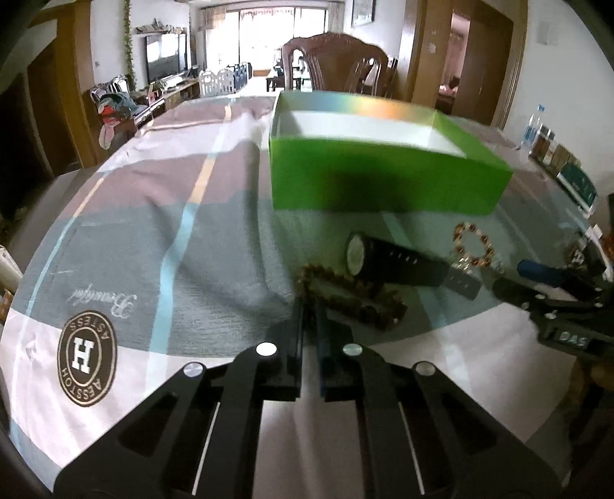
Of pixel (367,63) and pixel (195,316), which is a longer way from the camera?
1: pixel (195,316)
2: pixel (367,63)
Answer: 2
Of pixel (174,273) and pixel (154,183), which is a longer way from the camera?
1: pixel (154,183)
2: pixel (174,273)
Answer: 1
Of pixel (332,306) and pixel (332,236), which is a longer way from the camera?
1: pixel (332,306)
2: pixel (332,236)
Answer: 2
